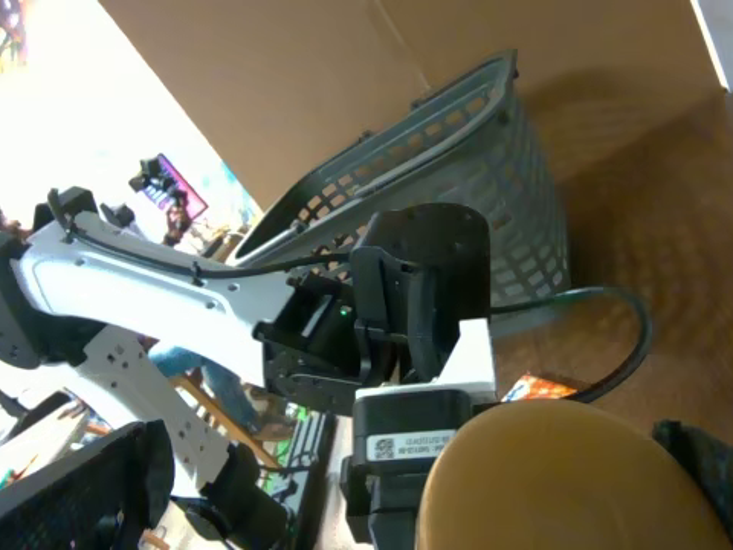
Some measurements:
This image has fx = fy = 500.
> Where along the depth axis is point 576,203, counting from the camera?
80.2 centimetres.
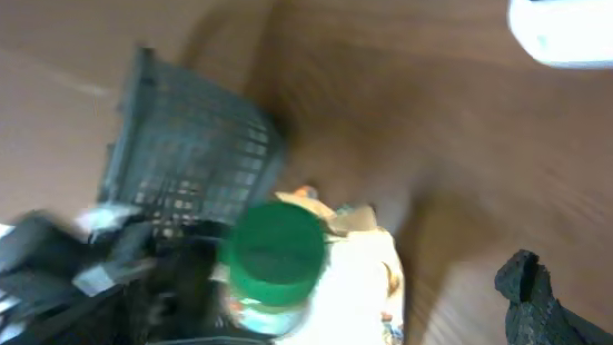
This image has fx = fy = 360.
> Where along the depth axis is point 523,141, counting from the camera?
31.5 centimetres.
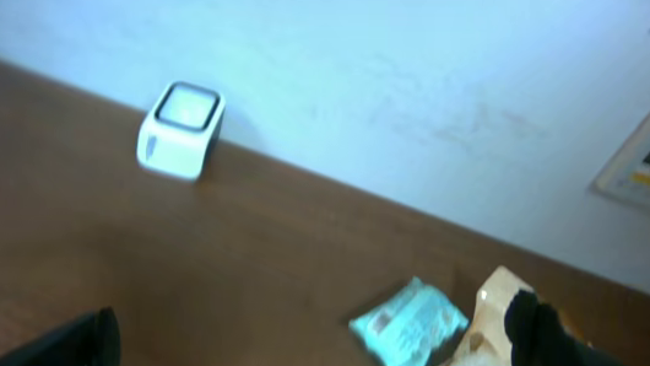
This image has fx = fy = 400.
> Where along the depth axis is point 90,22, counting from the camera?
59.7 centimetres.
